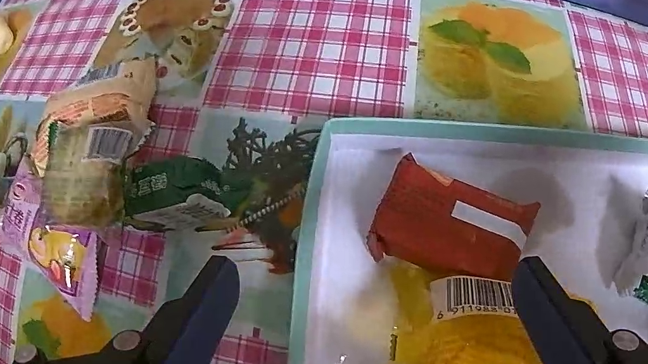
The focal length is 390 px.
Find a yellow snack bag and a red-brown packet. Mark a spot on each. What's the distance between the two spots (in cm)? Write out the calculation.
Yellow snack bag: at (476, 355), depth ≈ 12.9 cm
Red-brown packet: at (451, 222), depth ≈ 17.1 cm
Difference in the image plane ≈ 4.5 cm
Depth difference = 17.1 - 12.9 = 4.2 cm
Straight-line distance = √(difference in the image plane² + depth difference²) = √(4.5² + 4.2²) = 6.2 cm
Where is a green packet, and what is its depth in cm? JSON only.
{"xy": [172, 197], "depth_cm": 15.7}
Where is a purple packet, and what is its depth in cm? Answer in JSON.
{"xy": [58, 253], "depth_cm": 15.3}
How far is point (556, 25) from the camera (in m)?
0.256
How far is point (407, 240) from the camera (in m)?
0.167
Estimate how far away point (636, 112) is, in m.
0.229
